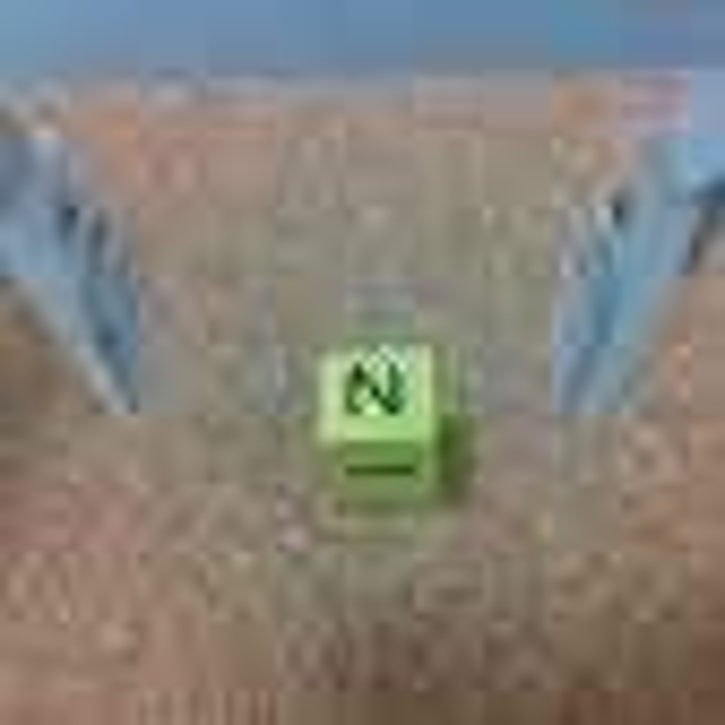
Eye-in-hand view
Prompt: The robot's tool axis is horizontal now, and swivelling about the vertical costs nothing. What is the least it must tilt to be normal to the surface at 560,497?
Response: roughly 90 degrees

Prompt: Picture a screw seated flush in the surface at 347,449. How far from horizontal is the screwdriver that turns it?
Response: roughly 6 degrees

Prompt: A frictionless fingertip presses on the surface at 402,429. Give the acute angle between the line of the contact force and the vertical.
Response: roughly 7 degrees

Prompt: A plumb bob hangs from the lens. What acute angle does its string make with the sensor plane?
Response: roughly 49 degrees

